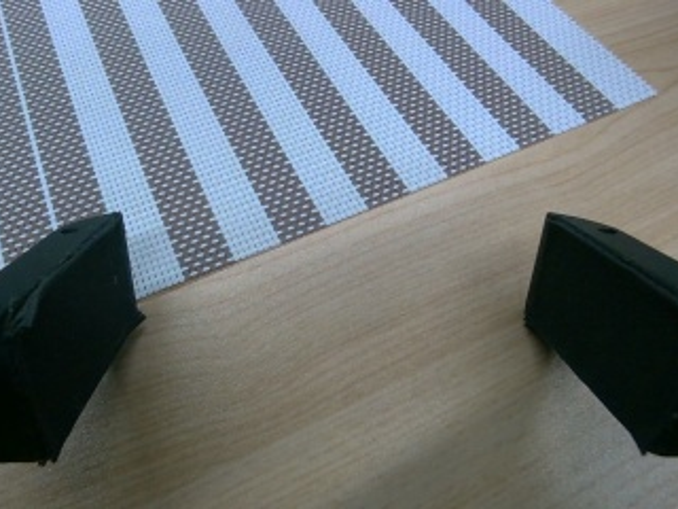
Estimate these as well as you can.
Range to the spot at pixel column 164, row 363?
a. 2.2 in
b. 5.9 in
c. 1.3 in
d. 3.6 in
d.
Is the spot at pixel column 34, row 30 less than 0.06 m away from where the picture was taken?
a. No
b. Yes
a.
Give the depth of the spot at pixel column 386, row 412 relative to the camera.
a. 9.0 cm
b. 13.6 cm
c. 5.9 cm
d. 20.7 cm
a.
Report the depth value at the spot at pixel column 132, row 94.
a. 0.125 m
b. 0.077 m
a.
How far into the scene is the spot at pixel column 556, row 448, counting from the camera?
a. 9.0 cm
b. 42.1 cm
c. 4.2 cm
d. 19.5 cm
a.
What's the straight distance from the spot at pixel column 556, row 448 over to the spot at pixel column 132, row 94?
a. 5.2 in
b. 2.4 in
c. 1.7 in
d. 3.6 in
a.
